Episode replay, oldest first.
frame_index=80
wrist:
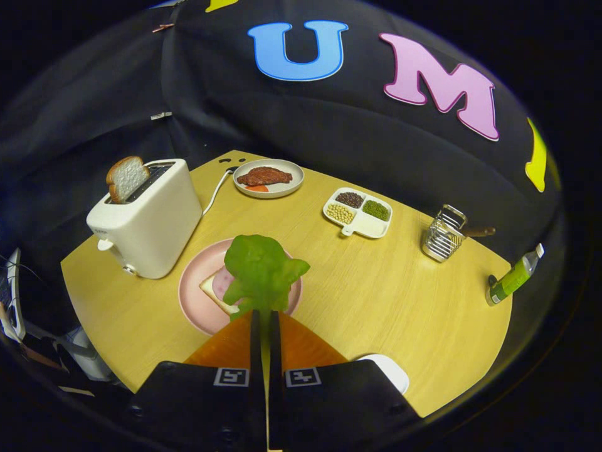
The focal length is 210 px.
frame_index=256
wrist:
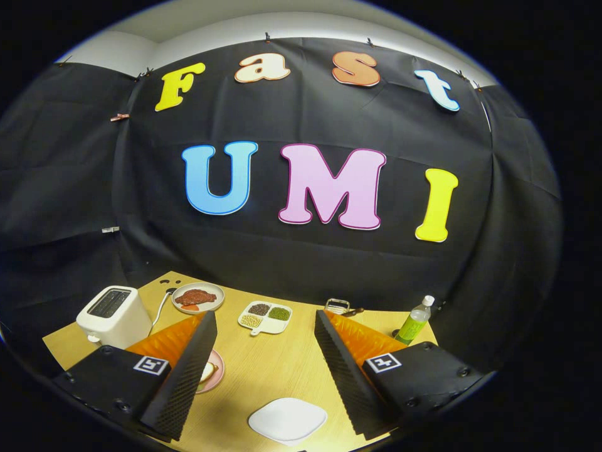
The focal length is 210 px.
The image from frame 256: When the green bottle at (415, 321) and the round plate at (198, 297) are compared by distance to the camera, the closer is the green bottle.
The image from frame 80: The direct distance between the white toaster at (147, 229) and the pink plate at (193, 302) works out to fifteen centimetres.
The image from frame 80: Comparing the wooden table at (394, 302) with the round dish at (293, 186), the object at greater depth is the round dish.
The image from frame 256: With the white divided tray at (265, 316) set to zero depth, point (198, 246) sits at twenty-two centimetres.
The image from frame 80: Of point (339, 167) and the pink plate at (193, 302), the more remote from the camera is point (339, 167).
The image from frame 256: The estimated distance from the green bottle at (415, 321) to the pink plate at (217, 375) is fifty-one centimetres.
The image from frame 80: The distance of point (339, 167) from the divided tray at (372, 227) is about twenty-nine centimetres.
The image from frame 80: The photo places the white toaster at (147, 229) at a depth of twenty-five centimetres.
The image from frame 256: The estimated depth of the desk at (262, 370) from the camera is thirty-eight centimetres.
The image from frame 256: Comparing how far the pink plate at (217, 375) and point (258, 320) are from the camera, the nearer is the pink plate at (217, 375).
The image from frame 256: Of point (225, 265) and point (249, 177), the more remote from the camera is point (225, 265).
